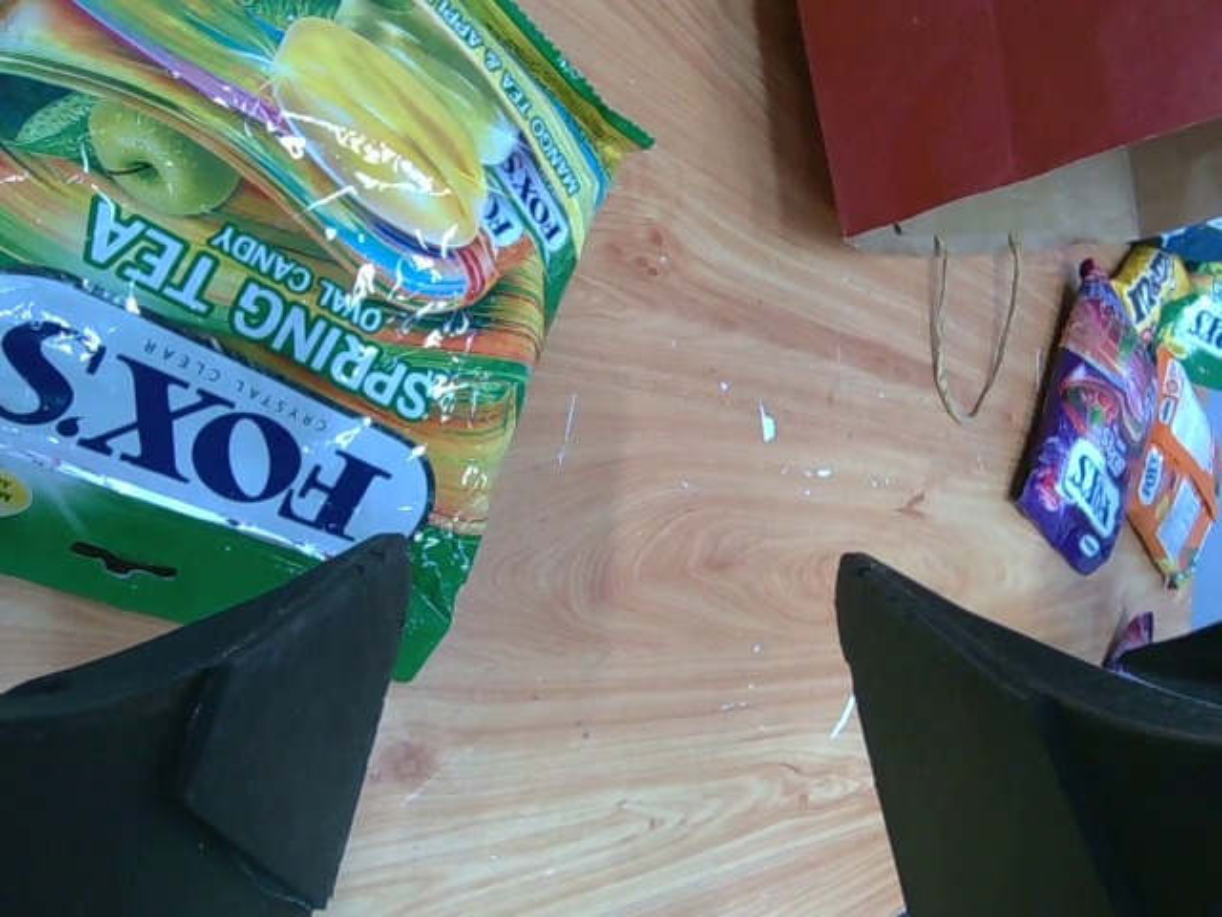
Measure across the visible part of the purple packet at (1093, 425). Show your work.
Physical span ≈ 15.3 cm
Edges: (1059, 551), (1124, 312)
Span in the image = √((1124 - 1059)² + (551 - 312)²) = 248 px
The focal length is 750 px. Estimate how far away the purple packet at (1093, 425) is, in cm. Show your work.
Depth = focal length · physical span / span in the image = 750 · 15.3 / 248 = 46.3 cm
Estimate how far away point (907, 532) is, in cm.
35.9
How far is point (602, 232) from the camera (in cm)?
23.5
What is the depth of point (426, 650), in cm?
19.2
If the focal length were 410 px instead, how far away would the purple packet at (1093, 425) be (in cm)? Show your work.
Depth = focal length · physical span / span in the image = 410 · 15.3 / 248 = 25.3 cm
